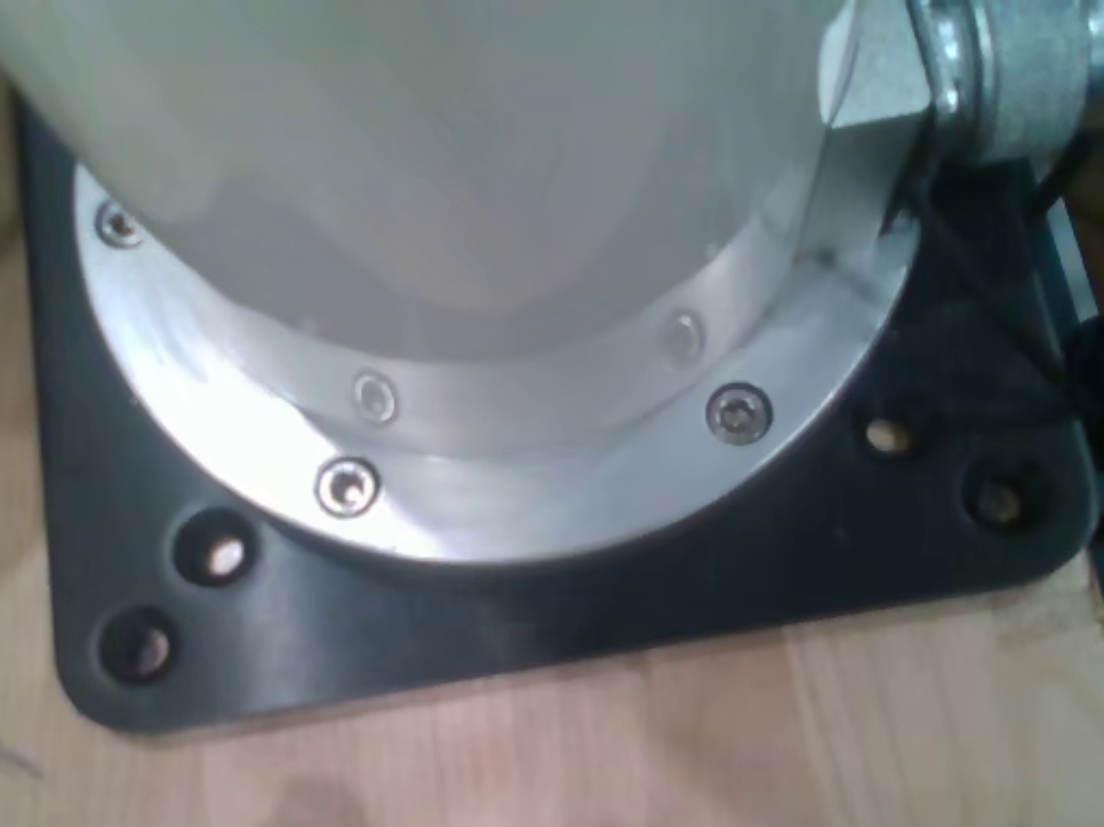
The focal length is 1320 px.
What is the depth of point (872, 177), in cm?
16.3
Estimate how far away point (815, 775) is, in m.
0.182
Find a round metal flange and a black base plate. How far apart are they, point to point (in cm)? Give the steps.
Round metal flange: at (597, 473), depth ~ 17.8 cm
Black base plate: at (848, 527), depth ~ 18.6 cm
Offset in the image plane ~ 3.6 cm
Depth offset = 18.6 - 17.8 = 0.8 cm
Total distance = sqrt(offset in the image plane**2 + depth offset**2) = sqrt(3.6**2 + 0.8**2) = 3.7 cm
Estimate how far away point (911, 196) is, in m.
0.168
